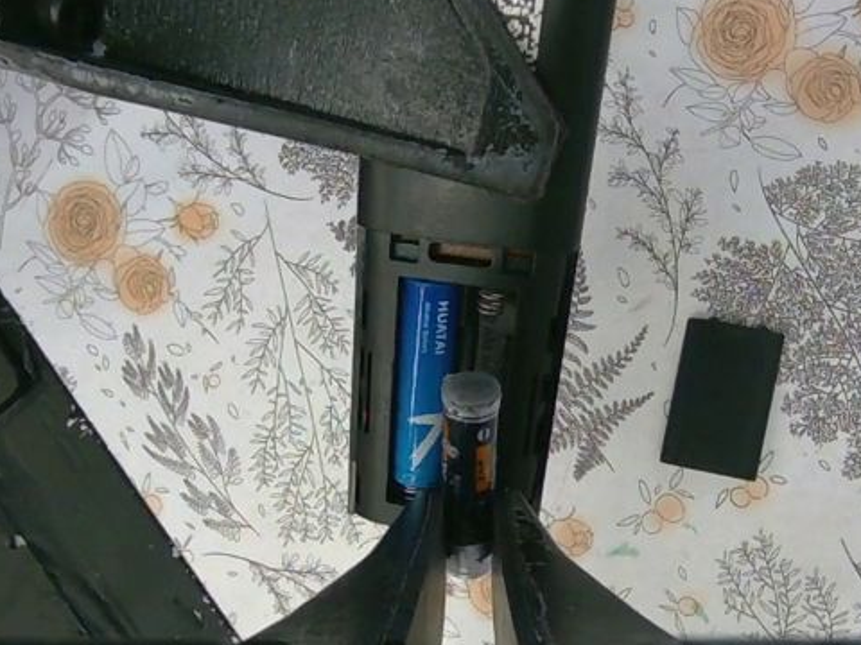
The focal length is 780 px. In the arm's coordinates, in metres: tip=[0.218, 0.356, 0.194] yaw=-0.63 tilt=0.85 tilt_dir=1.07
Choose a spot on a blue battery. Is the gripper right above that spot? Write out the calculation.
Blue battery: at (429, 298)
Going straight down, the gripper lands at: (467, 505)
Offset right in the picture ≈ -0.005 m
Offset up in the picture ≈ 0.038 m
Picture right, in the arm's axes = (cos(yaw), sin(yaw)) = (cos(-0.63), sin(-0.63)) = (0.808, -0.589)
Picture up, in the arm's axes = (-sin(yaw), cos(yaw)) = (0.589, 0.808)
Move = offset right * picture right + offset up * picture up = -0.005 * (0.808, -0.589) + 0.038 * (0.589, 0.808) = (0.018, 0.034) m
New position = tip + move = (0.218, 0.356) + (0.018, 0.034) = (0.236, 0.390) m
Distance to move = sqrt(0.018^2 + 0.034^2) = 0.038 m
Lined up (within 0.02 m)? 0.038 >= 0.02, so no
